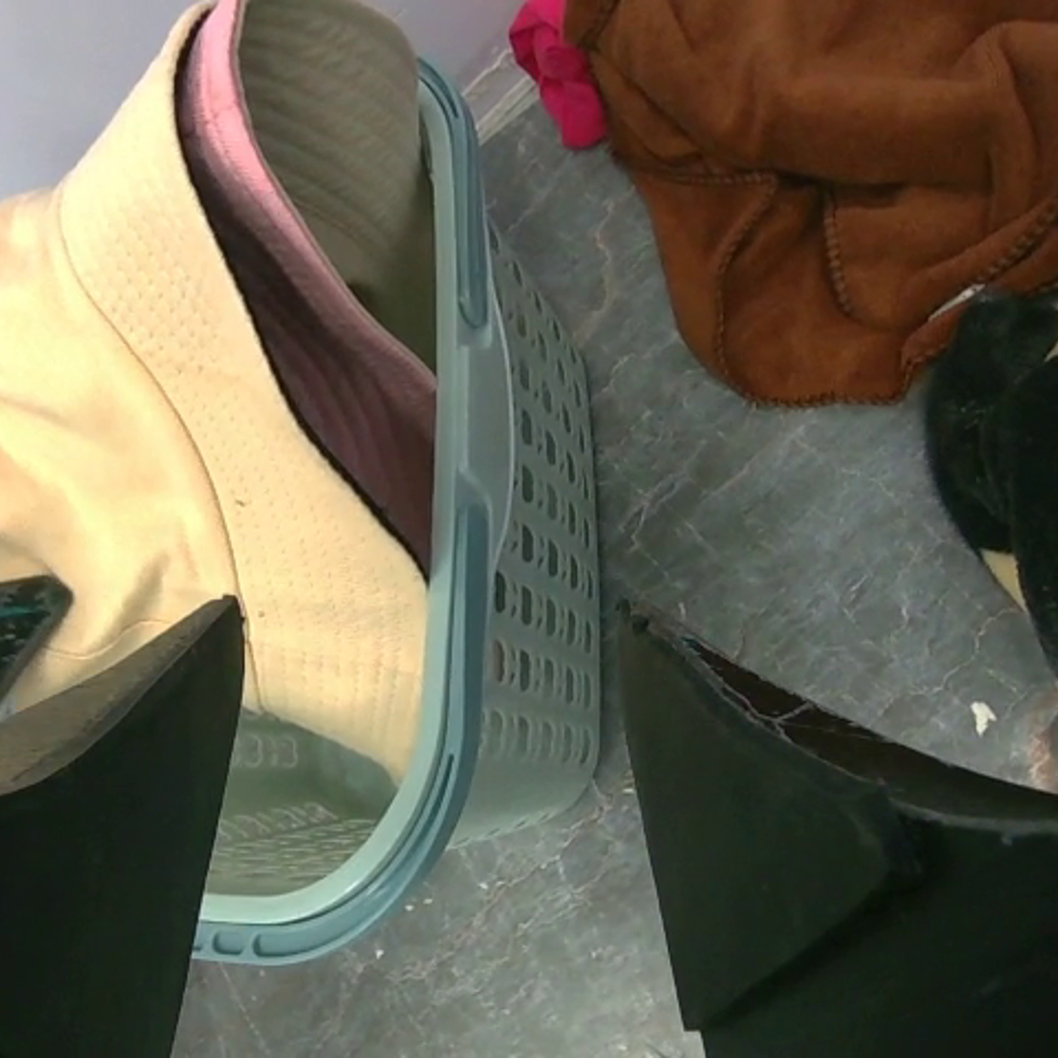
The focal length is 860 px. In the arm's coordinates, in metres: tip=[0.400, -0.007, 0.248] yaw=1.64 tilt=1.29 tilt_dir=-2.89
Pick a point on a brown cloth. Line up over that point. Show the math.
Brown cloth: pixel (847, 164)
Spot straight below the gripper: (745, 750)
Error right in the image ≈ 0.077 m
Error up in the image ≈ 0.210 m
Image right, in the arm's axes = (cos(yaw), sin(yaw)) = (cos(1.64), sin(1.64)) = (-0.069, 0.998)
Image up, in the arm's axes = (-sin(yaw), cos(yaw)) = (-0.998, -0.069)
Move = error right * image right + error up * image up = 0.077 * (-0.069, 0.998) + 0.210 * (-0.998, -0.069) = (-0.215, 0.062) m
New position = tip + move = (0.400, -0.007) + (-0.215, 0.062) = (0.185, 0.055) m
Distance to move = sqrt((-0.215)^2 + 0.062^2) = 0.224 m
Already lined up (within 0.02 m)? 0.224 >= 0.02, so no
